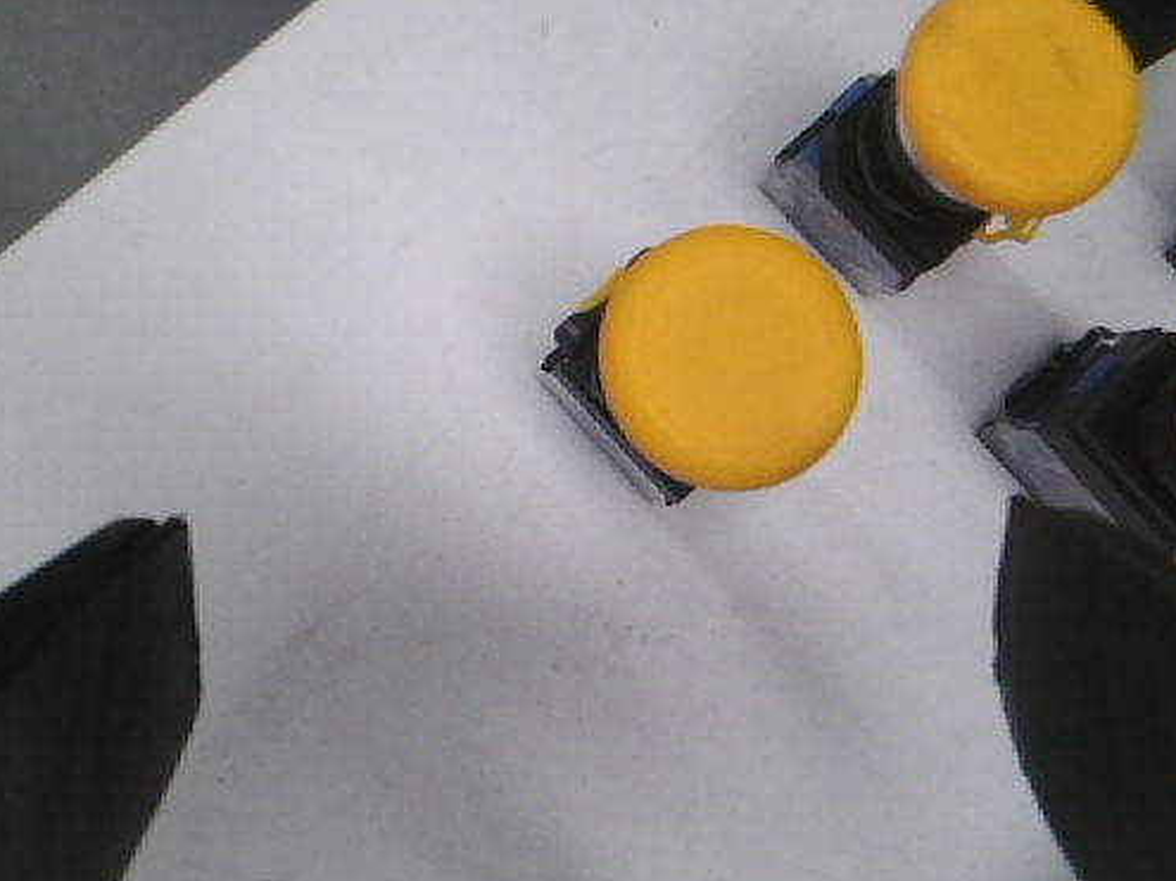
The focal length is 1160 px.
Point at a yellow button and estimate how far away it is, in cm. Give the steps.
Location: (728, 333)
Edge pixels: (599, 357), (861, 357)
Apparent size = 861 - 599 = 262 px
Physical size ~ 3.8 cm
Depth = focal length * physical size / apparent size = 1160 * 3.8 / 262 = 16.8 cm
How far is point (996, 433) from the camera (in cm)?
23.7
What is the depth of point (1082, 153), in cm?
17.7
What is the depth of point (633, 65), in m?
0.248
